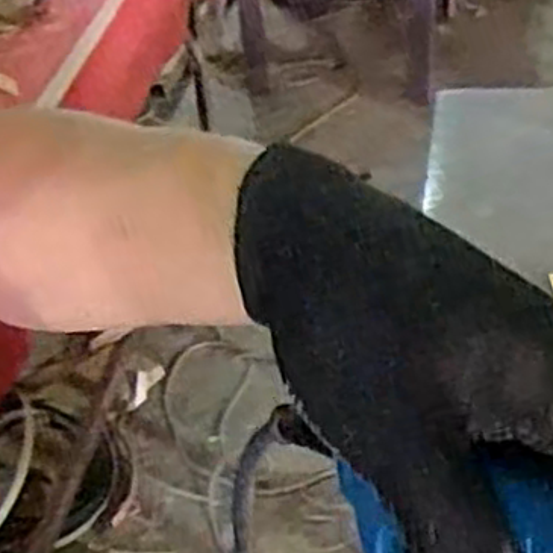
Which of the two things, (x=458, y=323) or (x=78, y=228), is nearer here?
(x=458, y=323)

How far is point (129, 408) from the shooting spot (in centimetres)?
202.0

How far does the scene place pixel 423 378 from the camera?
0.908 feet

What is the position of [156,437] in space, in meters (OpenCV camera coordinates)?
(-0.233, 0.313, 1.991)

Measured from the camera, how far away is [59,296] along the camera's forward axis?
0.40 m

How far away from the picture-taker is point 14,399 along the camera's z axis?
1967 millimetres

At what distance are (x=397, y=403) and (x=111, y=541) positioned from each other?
5.293 ft

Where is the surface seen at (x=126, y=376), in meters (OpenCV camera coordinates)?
(-0.303, 0.203, 2.073)

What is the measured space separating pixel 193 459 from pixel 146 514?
0.16 metres

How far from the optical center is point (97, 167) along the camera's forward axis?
14.61 inches

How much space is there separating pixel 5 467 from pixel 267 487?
1.615 ft

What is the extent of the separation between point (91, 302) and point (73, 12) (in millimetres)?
1355

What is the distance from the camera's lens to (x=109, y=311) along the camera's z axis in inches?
15.52

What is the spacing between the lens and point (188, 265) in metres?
0.35

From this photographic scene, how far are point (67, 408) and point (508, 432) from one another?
177.0cm

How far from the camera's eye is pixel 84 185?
1.227ft

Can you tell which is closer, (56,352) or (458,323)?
(458,323)

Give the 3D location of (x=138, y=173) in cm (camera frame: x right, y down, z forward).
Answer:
(-4.7, -3.5, 35.5)

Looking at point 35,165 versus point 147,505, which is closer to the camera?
point 35,165

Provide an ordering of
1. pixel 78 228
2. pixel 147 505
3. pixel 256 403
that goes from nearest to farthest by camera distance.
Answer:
pixel 78 228 < pixel 147 505 < pixel 256 403

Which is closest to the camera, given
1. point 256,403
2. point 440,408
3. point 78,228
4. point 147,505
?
point 440,408

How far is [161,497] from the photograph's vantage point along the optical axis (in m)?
1.90

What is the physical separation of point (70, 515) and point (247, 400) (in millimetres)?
447
